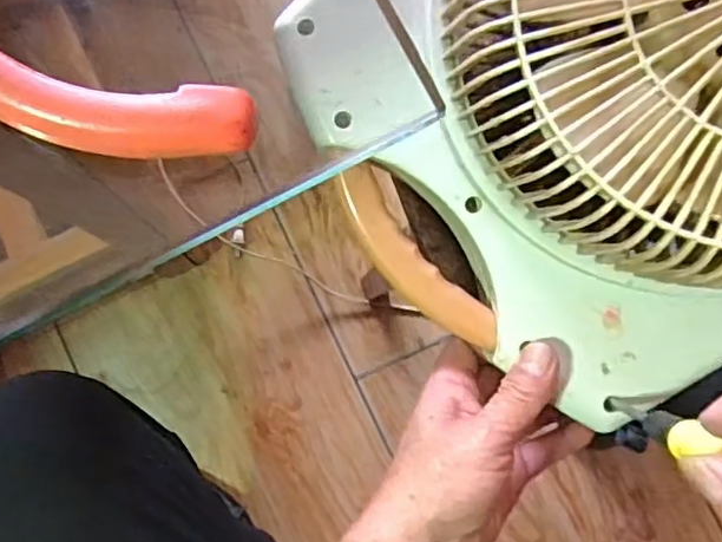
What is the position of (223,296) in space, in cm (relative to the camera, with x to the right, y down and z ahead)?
(-16.0, 3.0, 76.0)

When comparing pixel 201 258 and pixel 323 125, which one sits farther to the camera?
pixel 201 258

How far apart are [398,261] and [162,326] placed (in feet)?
1.38

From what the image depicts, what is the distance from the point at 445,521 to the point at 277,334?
43.5 centimetres

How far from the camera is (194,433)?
72.5cm

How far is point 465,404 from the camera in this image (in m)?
0.40

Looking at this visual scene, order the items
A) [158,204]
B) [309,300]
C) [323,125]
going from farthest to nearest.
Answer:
[309,300], [158,204], [323,125]

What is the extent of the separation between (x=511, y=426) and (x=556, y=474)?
45.9cm

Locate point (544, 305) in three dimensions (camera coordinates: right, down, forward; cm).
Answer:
(9.8, 1.9, 40.3)

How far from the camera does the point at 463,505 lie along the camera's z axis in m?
0.36

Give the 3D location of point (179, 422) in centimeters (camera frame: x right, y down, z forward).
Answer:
(-20.1, 16.7, 72.3)

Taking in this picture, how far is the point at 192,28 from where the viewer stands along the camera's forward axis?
0.82 metres

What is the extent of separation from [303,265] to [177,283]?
146mm

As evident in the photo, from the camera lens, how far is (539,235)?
0.39 m

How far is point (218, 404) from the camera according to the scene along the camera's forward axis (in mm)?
736

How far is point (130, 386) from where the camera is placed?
0.71 meters

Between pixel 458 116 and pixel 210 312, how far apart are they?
457 millimetres

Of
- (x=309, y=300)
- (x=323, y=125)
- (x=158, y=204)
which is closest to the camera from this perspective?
(x=323, y=125)

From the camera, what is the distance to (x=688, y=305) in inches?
15.74

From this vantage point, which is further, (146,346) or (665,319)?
(146,346)

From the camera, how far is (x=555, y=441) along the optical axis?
1.411 ft

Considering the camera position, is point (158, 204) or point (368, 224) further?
point (158, 204)

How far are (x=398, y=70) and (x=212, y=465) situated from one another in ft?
1.65
